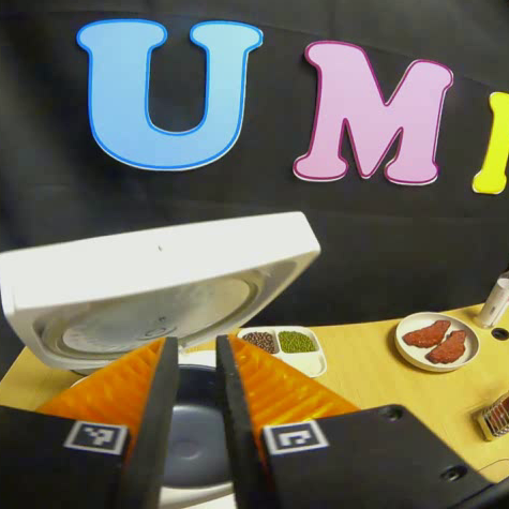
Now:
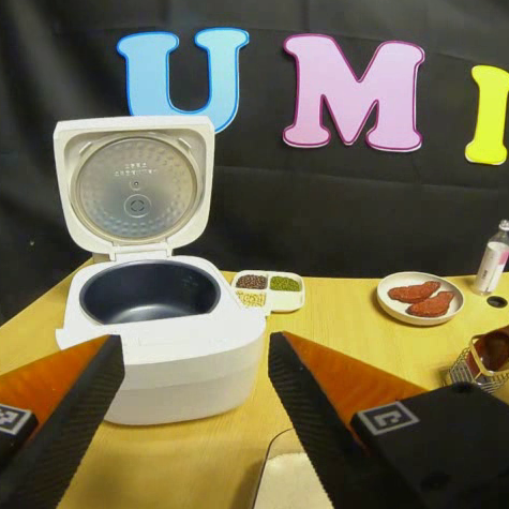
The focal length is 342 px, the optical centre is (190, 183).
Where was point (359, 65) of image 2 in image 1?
[388, 85]
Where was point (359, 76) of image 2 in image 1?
[386, 98]
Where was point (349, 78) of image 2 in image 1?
[376, 100]
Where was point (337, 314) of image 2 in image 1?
[358, 367]
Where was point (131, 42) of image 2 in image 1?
[98, 31]
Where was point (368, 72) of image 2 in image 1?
[396, 94]
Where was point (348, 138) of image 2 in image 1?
[366, 171]
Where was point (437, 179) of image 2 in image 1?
[443, 212]
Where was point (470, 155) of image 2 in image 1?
[476, 186]
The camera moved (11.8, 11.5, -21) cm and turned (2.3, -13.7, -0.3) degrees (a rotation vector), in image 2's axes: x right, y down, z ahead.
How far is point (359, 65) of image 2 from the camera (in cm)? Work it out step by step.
Match in image 1: (388, 85)
Lens distortion: too large to triangulate
Depth by eye ≈ 68.4 cm
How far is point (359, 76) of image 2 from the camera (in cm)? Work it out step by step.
Match in image 1: (386, 98)
Lens distortion: too large to triangulate
Depth by eye ≈ 69.0 cm
